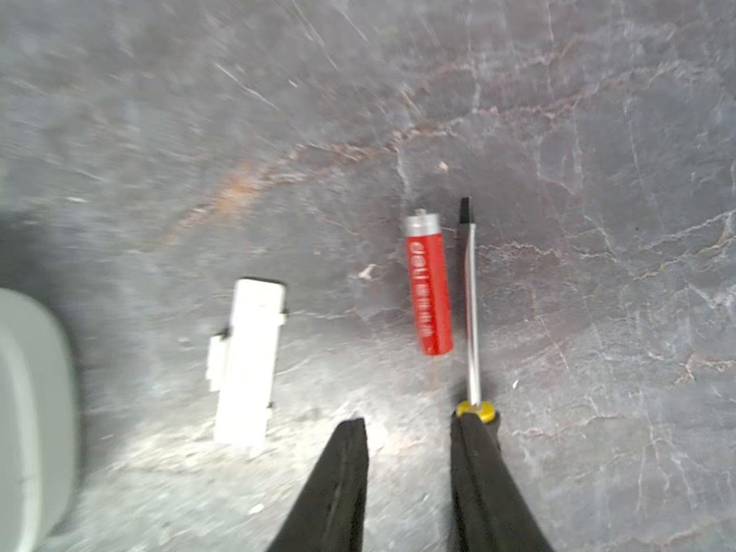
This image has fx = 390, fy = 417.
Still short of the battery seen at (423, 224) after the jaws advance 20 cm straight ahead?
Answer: no
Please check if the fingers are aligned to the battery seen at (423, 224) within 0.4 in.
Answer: no
